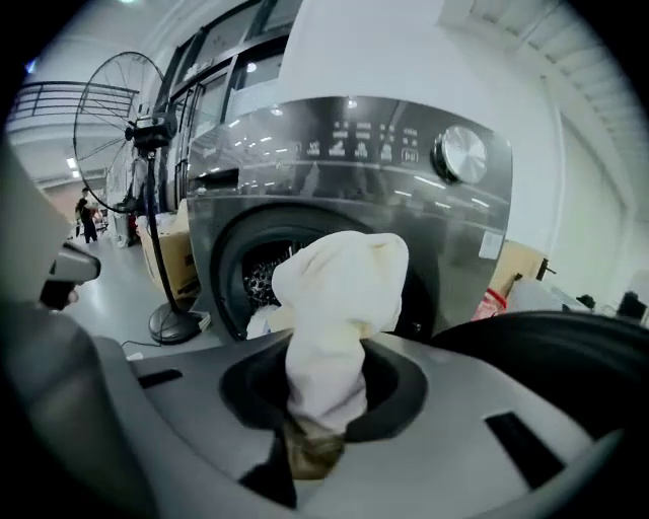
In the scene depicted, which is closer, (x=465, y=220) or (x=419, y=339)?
(x=465, y=220)

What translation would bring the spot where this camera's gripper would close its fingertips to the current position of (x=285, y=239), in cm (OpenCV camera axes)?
(-5.5, -7.5, 11.8)

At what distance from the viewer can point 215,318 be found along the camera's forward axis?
0.366 metres

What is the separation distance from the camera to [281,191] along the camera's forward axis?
185 millimetres

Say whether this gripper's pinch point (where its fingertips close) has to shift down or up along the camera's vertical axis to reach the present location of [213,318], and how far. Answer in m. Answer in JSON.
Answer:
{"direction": "down", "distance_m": 0.138}

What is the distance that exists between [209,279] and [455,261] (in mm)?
468

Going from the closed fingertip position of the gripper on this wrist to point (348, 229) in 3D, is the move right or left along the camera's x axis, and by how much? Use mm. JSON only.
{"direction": "right", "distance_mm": 33}

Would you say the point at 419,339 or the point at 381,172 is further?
the point at 419,339

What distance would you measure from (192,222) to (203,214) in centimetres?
6.3

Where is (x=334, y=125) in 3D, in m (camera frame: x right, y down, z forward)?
(0.008, -0.150, 0.147)

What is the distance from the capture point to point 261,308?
1.281 feet

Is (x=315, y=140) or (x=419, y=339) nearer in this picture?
(x=315, y=140)

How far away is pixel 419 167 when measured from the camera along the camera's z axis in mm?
141

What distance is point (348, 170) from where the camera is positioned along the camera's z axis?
15.9 cm

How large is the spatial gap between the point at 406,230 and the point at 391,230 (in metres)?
0.017

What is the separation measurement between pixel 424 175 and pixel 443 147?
41 mm

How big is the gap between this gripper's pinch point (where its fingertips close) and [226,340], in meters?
0.459

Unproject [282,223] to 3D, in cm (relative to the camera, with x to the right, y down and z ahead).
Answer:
(-6.4, -4.4, 21.4)

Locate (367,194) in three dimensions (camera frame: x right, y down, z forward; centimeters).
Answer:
(4.5, -6.7, 16.1)

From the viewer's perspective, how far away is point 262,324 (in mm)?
345

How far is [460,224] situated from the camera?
14.6 centimetres

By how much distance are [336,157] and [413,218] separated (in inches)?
4.37

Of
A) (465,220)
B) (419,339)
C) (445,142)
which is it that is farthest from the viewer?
(419,339)

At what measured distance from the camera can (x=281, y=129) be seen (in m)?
0.162

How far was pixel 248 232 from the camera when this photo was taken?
0.778 feet

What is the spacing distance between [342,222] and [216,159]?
244 millimetres

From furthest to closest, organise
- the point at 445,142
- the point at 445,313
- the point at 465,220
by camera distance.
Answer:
1. the point at 445,313
2. the point at 465,220
3. the point at 445,142
